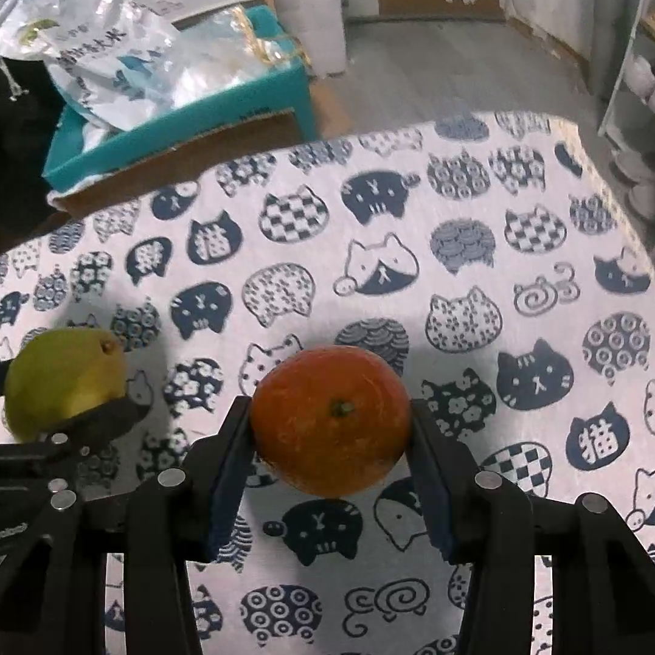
### Shifting the small orange at column 329, row 416 which way, left or right in the camera view, would widen the horizontal gap between it and the yellow-green fruit at column 72, row 370?
right

### Should the camera pan left to bring the yellow-green fruit at column 72, row 370 to the centre of the shot?
yes

### Would the camera flash's light be weaker by the time it reached the small orange at column 329, row 416 than at the yellow-green fruit at column 72, row 370?
no

